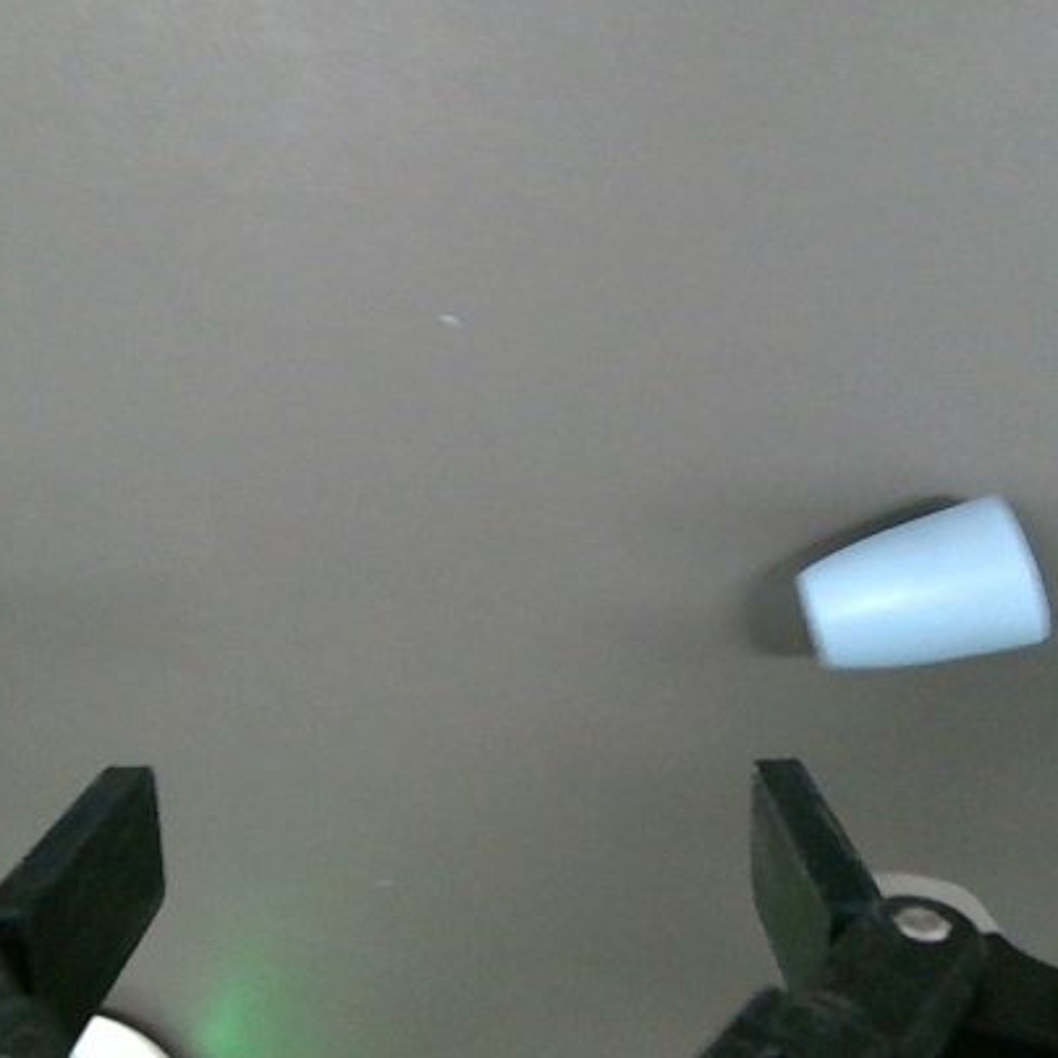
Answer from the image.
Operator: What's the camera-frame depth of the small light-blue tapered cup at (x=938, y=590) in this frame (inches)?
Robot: Maybe 19.5 inches.
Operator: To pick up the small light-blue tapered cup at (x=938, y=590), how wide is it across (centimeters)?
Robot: Around 6.8 centimeters across.
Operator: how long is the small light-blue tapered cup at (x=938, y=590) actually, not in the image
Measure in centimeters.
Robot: Approximately 11.0 centimeters.
